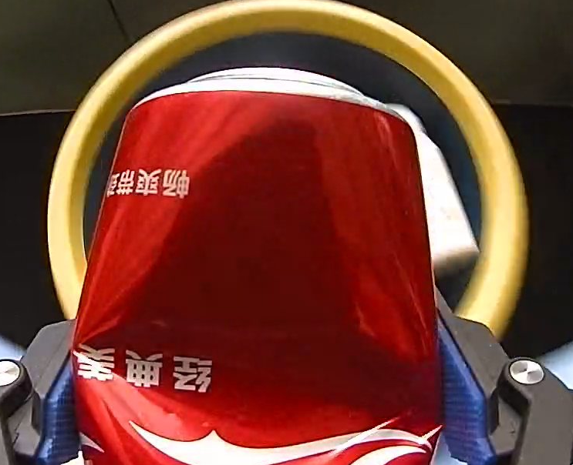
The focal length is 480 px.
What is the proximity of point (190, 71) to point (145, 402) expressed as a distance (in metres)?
0.219

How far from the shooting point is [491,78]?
0.801 metres

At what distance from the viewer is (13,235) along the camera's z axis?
0.853 meters

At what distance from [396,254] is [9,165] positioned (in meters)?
1.018

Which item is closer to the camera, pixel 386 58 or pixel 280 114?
pixel 280 114

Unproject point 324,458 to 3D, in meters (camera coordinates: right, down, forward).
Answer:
(0.007, 0.040, 0.076)

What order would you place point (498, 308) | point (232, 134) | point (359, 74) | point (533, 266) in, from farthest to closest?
1. point (533, 266)
2. point (359, 74)
3. point (498, 308)
4. point (232, 134)

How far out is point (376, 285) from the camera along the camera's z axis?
0.083 metres

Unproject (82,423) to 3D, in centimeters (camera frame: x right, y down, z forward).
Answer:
(-3.7, 3.7, 7.8)

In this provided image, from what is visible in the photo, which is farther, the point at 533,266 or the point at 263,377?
the point at 533,266

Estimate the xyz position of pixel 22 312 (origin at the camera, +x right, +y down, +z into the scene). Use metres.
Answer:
(-0.506, 0.173, 0.817)

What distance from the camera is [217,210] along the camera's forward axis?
0.078m

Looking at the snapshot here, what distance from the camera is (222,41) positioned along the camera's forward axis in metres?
0.251

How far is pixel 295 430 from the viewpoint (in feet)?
0.255

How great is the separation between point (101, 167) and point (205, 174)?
0.602ft

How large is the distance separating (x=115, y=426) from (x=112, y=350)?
14 mm

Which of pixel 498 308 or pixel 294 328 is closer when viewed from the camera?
pixel 294 328

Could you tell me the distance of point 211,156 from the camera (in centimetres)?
7.7

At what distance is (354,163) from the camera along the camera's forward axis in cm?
8.1

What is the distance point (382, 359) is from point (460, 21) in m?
0.697

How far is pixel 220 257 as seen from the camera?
0.078 m

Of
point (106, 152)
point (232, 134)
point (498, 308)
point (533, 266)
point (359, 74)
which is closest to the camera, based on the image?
point (232, 134)

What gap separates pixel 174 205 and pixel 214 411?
3.6cm
